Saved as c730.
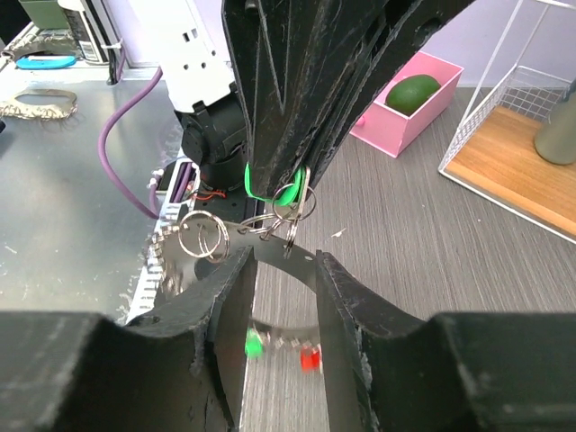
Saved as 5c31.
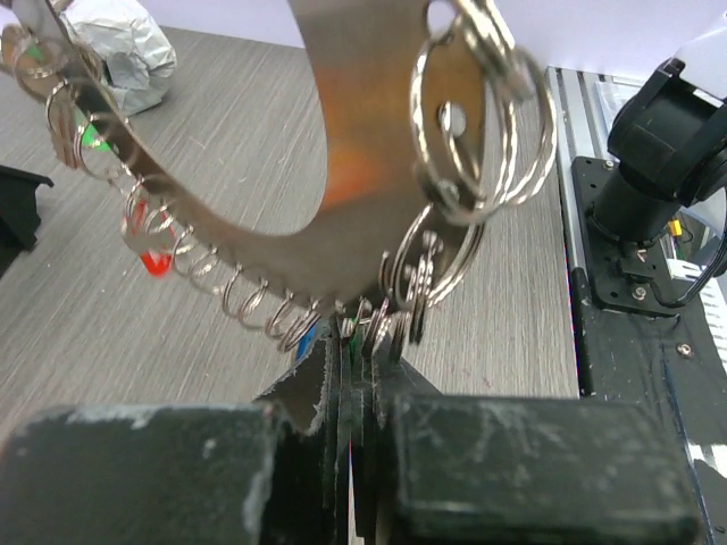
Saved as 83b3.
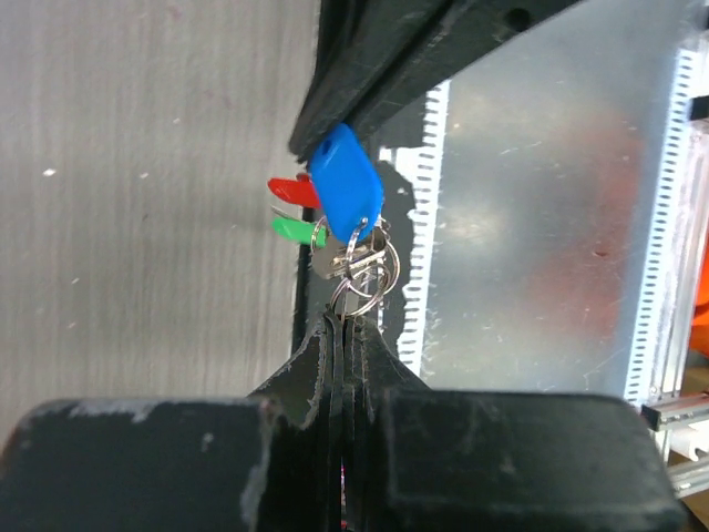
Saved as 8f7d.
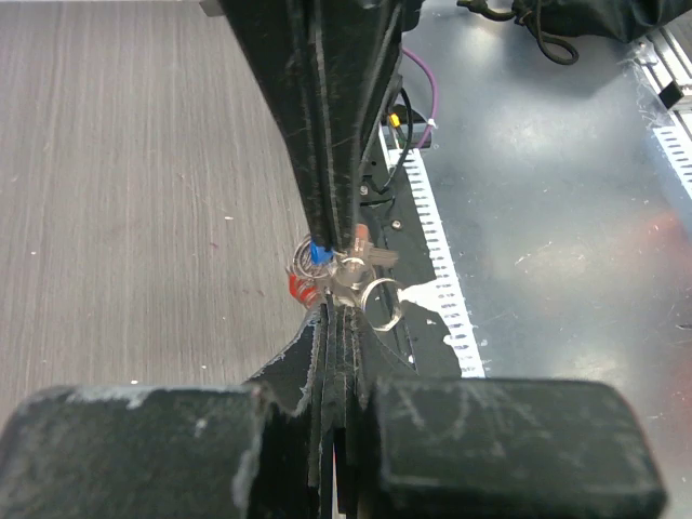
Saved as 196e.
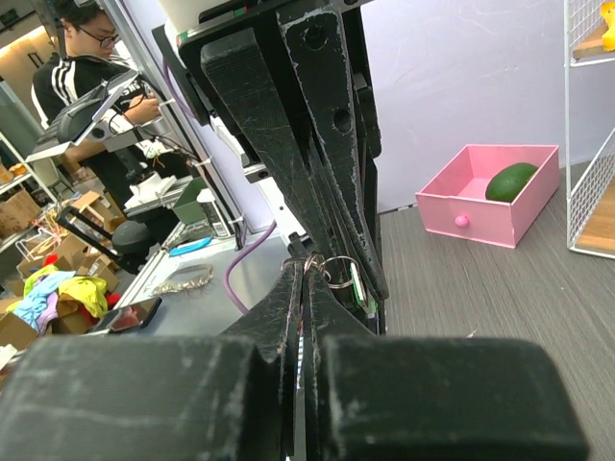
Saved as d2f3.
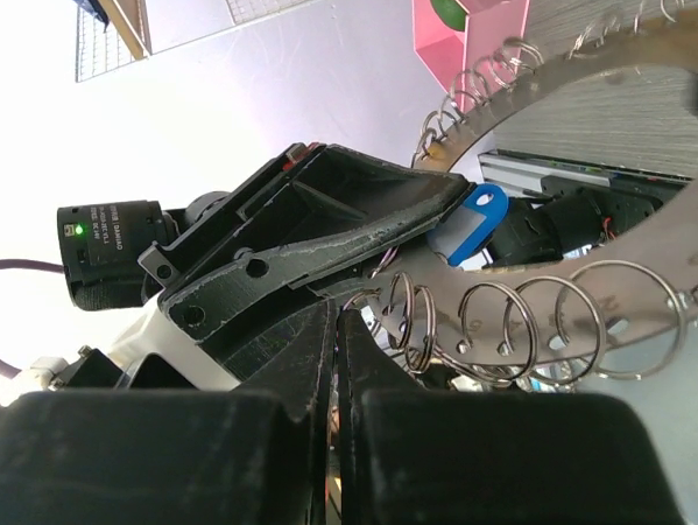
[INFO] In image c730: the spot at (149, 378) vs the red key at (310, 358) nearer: the spot at (149, 378)
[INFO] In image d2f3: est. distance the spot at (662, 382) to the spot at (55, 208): 34.4 inches
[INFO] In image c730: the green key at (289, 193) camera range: 5.4 inches
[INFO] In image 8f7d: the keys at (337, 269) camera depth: 6.1 inches
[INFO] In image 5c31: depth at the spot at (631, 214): 15.1 inches
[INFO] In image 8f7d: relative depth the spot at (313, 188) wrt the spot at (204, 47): -16.6 inches
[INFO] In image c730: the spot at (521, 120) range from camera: 21.9 inches
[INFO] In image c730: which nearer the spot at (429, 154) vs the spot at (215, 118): the spot at (215, 118)
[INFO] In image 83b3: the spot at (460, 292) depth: 18.2 inches
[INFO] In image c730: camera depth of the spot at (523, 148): 20.5 inches
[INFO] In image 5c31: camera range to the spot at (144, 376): 12.3 inches
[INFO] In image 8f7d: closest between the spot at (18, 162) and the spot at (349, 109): the spot at (349, 109)
